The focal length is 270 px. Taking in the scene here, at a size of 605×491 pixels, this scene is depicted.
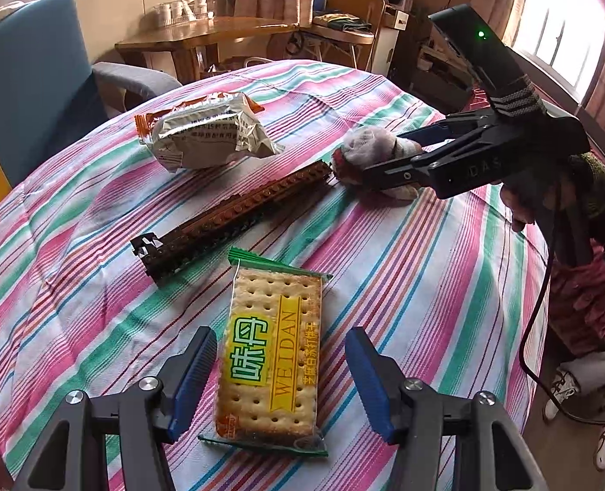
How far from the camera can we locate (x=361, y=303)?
158 mm

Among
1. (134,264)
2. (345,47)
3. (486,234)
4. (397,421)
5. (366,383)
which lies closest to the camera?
(397,421)

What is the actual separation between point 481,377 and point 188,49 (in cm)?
82.8

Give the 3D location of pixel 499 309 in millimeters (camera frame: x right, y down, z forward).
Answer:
(159, 48, 165)

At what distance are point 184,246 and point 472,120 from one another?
233 millimetres

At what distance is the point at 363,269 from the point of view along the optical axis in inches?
6.81

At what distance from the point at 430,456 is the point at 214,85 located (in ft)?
1.41

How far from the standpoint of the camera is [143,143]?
0.18 m

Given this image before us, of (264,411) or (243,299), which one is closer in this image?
(264,411)

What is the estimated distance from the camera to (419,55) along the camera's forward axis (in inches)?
61.52

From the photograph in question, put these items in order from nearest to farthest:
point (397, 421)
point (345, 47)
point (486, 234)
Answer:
1. point (397, 421)
2. point (486, 234)
3. point (345, 47)

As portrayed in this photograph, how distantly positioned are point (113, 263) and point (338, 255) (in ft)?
0.51

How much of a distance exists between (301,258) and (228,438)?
0.376 feet

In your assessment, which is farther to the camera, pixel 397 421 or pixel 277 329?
pixel 277 329

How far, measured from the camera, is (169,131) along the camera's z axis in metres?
0.17

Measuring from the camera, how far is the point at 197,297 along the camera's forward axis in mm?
147

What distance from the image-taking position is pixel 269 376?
109 mm

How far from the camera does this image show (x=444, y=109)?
68.20 inches

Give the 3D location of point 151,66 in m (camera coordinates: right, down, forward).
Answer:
(-0.605, -0.766, 0.797)

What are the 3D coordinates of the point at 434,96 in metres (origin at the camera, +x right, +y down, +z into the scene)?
(1.087, -1.211, 1.724)

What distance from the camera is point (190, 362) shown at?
0.271 ft

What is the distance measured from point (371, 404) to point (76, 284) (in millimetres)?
191

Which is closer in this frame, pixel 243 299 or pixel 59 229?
pixel 243 299
